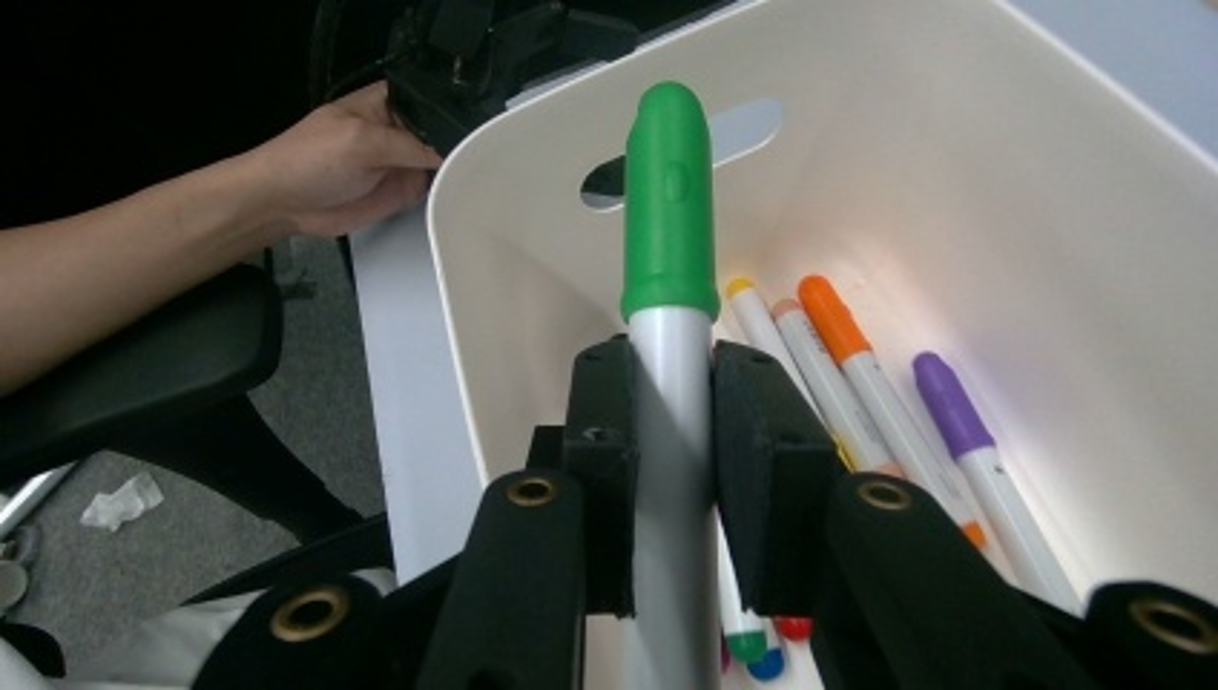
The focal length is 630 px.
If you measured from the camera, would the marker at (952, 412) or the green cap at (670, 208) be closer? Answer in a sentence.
Out of the marker at (952, 412) and the green cap at (670, 208), closest to the camera is the green cap.
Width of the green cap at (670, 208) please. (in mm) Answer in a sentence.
The span of the green cap at (670, 208) from edge to edge is 16mm.
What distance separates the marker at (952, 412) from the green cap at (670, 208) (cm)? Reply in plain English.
Straight-line distance, the marker at (952, 412) to the green cap at (670, 208): 19.2cm.
